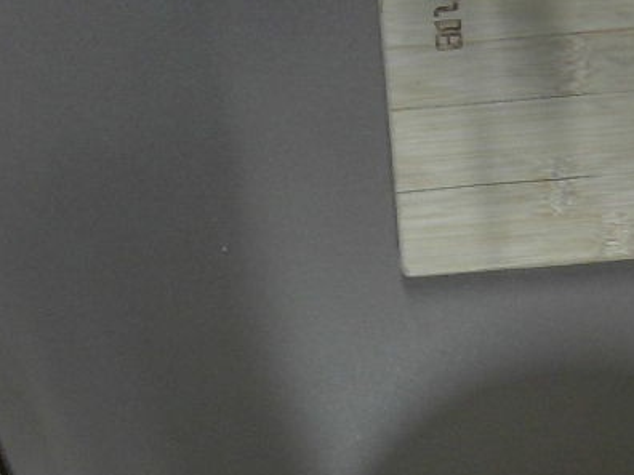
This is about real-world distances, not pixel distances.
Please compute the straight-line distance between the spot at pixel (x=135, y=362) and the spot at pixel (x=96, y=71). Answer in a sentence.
My estimate is 11.7 cm.
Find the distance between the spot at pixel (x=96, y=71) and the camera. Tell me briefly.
29.7 cm, roughly.
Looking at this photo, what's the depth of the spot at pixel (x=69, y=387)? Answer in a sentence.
It's about 31.4 cm away.
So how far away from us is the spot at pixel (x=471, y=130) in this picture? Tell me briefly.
Depth: 27.9 cm.
